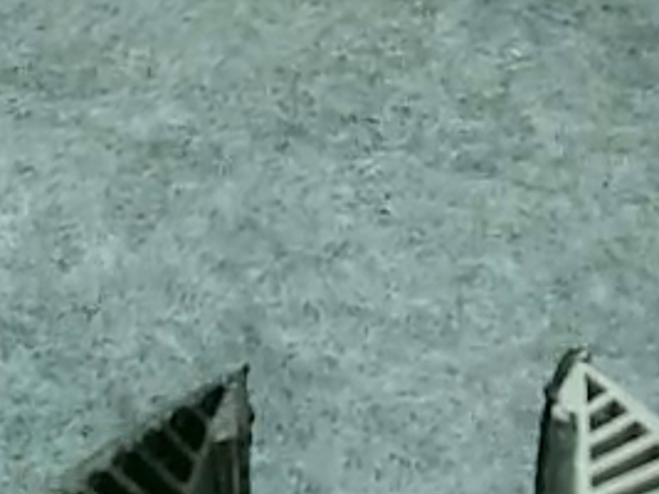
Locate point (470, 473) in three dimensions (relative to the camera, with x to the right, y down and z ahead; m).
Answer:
(0.022, 0.036, 0.177)

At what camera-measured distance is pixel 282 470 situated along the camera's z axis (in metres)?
0.179

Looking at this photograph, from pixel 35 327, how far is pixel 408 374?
65mm

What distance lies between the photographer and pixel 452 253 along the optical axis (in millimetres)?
195

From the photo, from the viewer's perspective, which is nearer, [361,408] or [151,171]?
[361,408]

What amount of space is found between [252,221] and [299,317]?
0.021m

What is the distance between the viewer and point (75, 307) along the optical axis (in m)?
0.196

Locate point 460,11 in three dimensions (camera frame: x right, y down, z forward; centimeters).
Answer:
(2.6, -4.7, 22.0)

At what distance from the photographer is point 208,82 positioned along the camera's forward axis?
217 mm

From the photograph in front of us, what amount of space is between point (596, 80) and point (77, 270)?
10.2 centimetres

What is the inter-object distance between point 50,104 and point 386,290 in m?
0.077

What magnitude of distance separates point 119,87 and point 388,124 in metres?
0.054

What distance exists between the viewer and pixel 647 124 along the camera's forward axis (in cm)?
20.5

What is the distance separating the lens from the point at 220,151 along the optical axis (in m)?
0.209

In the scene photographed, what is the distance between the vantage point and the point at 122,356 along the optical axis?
190mm

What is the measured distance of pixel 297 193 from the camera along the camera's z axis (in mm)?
203

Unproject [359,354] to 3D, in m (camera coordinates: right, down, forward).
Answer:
(0.005, 0.018, 0.187)

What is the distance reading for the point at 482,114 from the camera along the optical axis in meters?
0.208

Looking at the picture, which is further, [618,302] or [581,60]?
[581,60]

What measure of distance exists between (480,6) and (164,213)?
2.95 inches
